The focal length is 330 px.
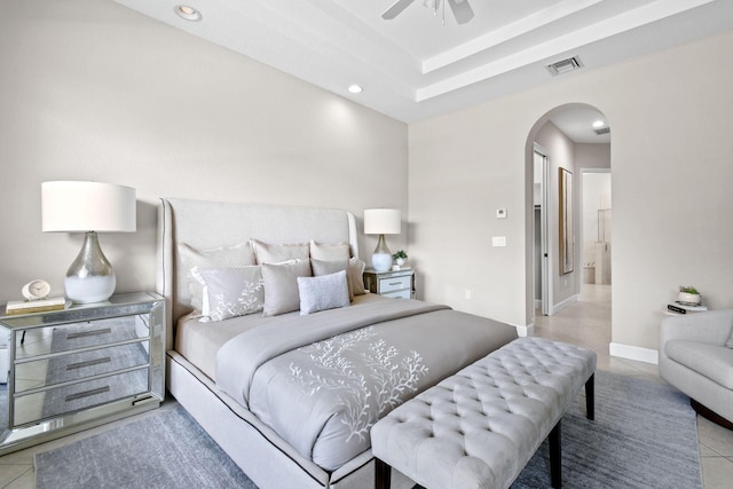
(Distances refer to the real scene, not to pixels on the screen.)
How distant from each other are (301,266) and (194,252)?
0.82 m

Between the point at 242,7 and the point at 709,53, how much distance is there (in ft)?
12.6

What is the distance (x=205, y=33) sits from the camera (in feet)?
9.01

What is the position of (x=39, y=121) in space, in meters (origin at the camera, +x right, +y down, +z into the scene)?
(-2.11, -0.79, 2.12)

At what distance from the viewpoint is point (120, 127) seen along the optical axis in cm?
241

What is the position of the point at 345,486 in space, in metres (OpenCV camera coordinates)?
(-0.07, 0.84, 1.14)

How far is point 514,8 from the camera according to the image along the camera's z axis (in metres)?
2.80

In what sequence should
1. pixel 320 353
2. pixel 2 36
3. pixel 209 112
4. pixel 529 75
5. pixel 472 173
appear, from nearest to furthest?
pixel 320 353, pixel 2 36, pixel 209 112, pixel 529 75, pixel 472 173

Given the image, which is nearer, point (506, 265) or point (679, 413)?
point (679, 413)

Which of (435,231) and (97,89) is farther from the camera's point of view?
(435,231)

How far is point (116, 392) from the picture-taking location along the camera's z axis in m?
2.05

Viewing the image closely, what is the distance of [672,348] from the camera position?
2232 mm

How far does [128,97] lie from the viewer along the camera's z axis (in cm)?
244

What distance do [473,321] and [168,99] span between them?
2.87m

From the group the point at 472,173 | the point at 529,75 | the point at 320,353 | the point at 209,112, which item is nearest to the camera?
the point at 320,353

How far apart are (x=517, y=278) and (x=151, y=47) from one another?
13.7 ft

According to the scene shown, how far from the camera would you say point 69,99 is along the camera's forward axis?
7.27ft

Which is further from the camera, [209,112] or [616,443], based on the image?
[209,112]

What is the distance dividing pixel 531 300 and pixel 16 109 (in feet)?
15.9

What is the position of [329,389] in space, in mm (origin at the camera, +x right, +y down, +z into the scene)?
(-142, 556, 1257)

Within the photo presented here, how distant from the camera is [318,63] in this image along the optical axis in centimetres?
318

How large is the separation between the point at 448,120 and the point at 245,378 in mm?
4093

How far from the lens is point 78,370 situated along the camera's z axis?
192cm
